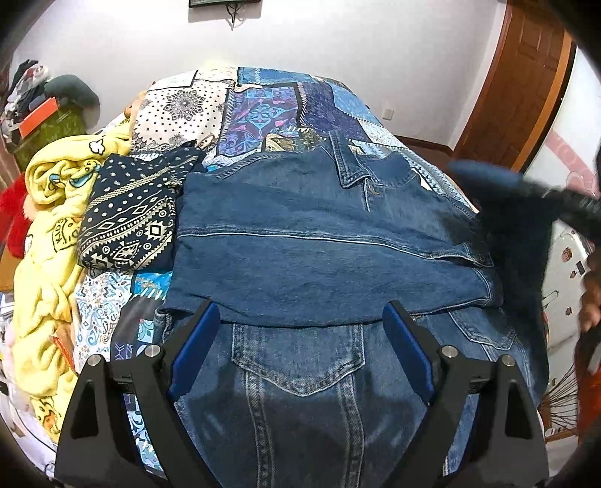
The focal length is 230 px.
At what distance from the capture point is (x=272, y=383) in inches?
5.73

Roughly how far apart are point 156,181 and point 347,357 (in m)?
0.381

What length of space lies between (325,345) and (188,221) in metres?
0.213

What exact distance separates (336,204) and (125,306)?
314 mm

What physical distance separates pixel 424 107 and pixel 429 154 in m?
0.460

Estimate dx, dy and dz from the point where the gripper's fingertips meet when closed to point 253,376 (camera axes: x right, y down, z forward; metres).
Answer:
(-0.035, 0.065, 0.018)

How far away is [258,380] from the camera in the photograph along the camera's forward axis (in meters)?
0.145

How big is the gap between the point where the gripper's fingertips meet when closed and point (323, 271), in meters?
0.103

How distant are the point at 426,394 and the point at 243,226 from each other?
0.240 metres

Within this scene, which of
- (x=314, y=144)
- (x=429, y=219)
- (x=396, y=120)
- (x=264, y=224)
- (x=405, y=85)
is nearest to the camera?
(x=264, y=224)

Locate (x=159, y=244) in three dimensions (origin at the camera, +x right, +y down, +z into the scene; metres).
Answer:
(-0.187, 0.003, 0.264)

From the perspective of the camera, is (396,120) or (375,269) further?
(396,120)

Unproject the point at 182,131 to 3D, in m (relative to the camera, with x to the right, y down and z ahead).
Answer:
(-0.280, -0.261, 0.448)

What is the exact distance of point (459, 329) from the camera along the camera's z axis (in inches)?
7.63

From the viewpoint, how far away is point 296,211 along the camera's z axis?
0.283 meters

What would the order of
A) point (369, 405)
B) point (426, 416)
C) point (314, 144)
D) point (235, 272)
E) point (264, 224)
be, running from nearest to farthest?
1. point (426, 416)
2. point (369, 405)
3. point (235, 272)
4. point (264, 224)
5. point (314, 144)

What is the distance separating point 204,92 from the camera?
471mm

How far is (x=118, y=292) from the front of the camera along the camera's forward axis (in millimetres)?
237

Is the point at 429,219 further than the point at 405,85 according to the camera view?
No

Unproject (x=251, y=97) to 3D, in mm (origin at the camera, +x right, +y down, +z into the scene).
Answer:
(-133, -388, 521)

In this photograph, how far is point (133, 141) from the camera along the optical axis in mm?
383

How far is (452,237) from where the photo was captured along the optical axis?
303 millimetres

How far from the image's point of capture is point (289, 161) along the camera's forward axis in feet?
1.037

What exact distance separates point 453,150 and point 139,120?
2509 millimetres

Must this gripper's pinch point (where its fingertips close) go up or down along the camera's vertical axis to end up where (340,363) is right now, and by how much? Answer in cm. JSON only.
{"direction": "down", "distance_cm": 6.4}

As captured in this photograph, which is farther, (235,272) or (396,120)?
(396,120)

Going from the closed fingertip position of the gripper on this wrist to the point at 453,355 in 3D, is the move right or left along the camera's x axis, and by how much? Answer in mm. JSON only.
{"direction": "right", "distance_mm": 56}
